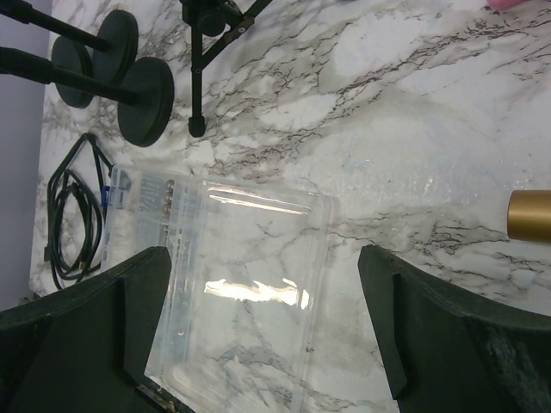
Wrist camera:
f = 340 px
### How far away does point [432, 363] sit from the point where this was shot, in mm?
82

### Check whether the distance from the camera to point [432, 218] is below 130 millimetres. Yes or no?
no

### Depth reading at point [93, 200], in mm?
503

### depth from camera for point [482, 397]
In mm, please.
66

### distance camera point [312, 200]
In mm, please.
261

